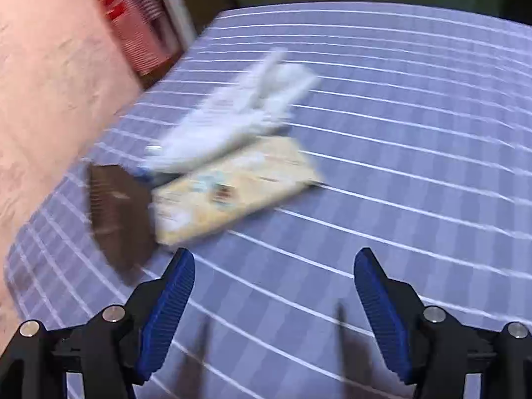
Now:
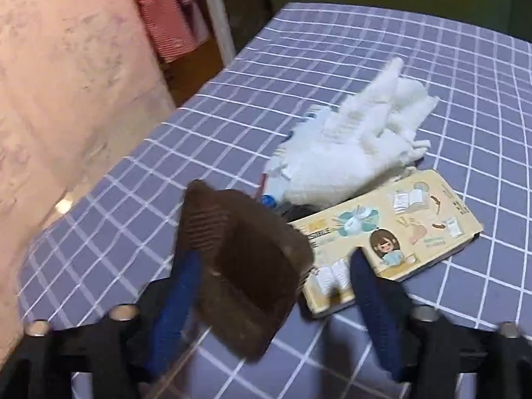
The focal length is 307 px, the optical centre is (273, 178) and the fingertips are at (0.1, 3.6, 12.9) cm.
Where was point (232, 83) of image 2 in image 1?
[164, 90]
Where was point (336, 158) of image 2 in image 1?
[200, 136]
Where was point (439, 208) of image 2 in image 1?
[275, 166]
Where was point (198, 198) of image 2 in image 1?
[91, 175]
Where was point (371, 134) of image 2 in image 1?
[233, 114]
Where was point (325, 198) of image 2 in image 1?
[185, 166]
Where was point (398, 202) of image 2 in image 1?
[242, 164]
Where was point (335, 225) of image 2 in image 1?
[192, 186]
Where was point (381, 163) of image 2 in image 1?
[230, 135]
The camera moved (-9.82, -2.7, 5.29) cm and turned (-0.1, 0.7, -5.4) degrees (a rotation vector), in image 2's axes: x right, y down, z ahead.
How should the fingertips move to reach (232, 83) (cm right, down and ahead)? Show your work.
In image 1: (164, 90)
Lens distortion: too large to triangulate
Depth ~ 34.0 cm
Right of the camera ~ -4.7 cm
Down from the camera ~ -10.9 cm
Offset = (right, down, depth) - fingertips = (-4.7, -10.9, 34.0) - (0.1, 3.6, 12.9) = (-4.8, -14.5, 21.1) cm
Between the fingers? no
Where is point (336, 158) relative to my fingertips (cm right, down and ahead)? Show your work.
In image 1: (200, 136)
Lens distortion: small
With the camera's turn undone = (200, 136) rotated by (0.1, -0.7, 5.4) degrees = (200, 128)
Shift in x = 200 - 336 = -136 px
Pixels from centre = 200 - 273 = -73 px
Depth = (focal length * move right - pixels from centre * move ahead) / shift = (307 * (-9.82) - (-73) * 5.29) / (-136) = (-3014.74 - (-386.17)) / (-136) = -2628.57 / (-136) = 19.3 cm
Right of the camera = (x - centre x) * depth / focal length = (336 - 273) * 19.3 / 307 = 4.0 cm
Down from the camera = (y - centre y) * depth / focal length = (158 - 178) * 19.3 / 307 = -1.3 cm
Offset = (right, down, depth) - fingertips = (4.0, -1.3, 19.3) - (0.1, 3.6, 12.9) = (3.9, -4.9, 6.4) cm
Between the fingers? no
